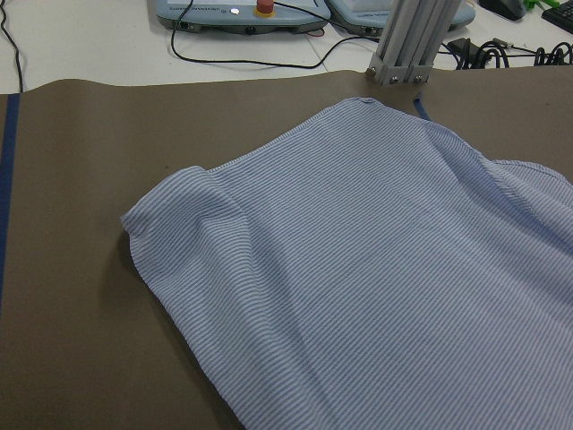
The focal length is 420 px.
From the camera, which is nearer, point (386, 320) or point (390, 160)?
point (386, 320)

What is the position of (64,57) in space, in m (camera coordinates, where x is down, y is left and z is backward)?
(-0.229, 0.320, -0.596)

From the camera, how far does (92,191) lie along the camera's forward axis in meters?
0.323

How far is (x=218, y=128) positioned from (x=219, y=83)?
71 mm

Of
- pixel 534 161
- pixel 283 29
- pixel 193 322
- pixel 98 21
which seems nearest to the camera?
pixel 193 322

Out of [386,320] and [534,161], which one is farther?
[534,161]

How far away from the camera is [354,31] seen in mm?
759

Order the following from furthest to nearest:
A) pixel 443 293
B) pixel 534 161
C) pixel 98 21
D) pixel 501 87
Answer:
pixel 98 21 > pixel 501 87 > pixel 534 161 > pixel 443 293

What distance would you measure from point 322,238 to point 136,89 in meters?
0.240

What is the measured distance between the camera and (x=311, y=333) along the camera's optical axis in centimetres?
27.6

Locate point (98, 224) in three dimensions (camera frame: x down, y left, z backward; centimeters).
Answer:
(0.5, 13.8, -30.5)

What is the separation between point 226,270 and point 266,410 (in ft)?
0.312

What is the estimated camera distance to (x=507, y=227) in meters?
0.364

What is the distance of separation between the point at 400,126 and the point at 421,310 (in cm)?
21.1

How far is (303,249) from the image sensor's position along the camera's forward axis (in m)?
0.316

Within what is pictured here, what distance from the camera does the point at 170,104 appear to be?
15.81 inches

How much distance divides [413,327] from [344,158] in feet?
0.555

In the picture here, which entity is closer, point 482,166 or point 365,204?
point 365,204

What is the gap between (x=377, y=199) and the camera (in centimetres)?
36.2

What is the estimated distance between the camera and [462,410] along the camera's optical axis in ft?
0.845

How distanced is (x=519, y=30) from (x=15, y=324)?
40.92 inches

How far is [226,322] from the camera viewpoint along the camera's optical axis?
27.0 centimetres

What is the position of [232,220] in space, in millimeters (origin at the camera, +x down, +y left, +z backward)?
(3, 41, -314)
